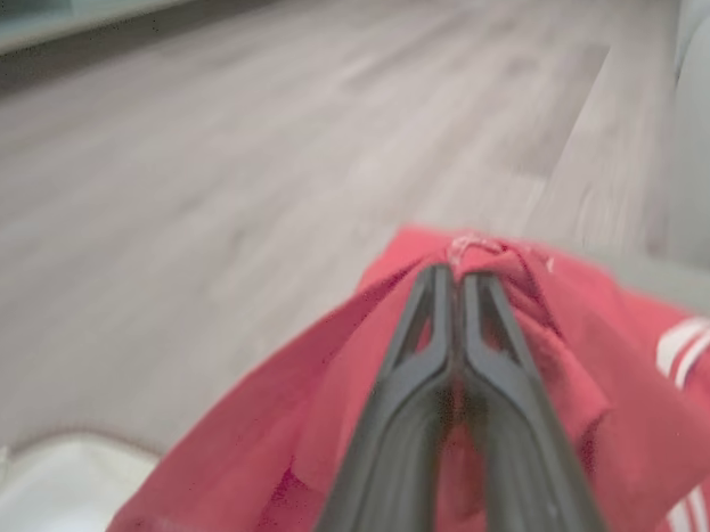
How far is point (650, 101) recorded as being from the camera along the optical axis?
1.568 metres

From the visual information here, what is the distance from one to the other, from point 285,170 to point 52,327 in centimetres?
56.6

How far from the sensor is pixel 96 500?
58.2 cm

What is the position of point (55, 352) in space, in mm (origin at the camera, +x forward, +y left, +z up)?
(879, 422, -122)

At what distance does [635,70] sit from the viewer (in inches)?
71.47

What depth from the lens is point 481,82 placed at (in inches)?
68.10

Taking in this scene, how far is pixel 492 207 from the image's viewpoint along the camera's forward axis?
44.32 inches

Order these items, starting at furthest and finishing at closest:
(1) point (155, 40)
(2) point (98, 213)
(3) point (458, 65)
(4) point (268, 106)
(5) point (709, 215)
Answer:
(1) point (155, 40), (3) point (458, 65), (4) point (268, 106), (2) point (98, 213), (5) point (709, 215)

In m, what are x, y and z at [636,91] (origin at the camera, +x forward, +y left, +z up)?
(1.633, -0.896, 0.560)

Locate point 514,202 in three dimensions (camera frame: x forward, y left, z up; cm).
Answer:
(114.5, -33.8, 13.6)

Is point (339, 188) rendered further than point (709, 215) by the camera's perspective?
Yes

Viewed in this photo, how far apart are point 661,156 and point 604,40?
42.46 inches

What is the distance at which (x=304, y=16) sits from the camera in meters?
2.449

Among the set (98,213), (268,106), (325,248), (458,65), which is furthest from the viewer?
(458,65)

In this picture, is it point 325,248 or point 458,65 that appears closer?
point 325,248

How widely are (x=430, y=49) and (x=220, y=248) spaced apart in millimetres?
1339

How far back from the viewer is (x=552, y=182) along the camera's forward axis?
1.202m

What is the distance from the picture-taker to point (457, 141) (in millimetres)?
1385

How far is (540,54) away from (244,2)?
4.804 ft

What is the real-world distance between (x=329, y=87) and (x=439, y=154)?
1.798 ft

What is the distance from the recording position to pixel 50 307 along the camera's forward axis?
963 mm

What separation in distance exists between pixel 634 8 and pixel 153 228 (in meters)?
2.591

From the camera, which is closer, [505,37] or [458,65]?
[458,65]
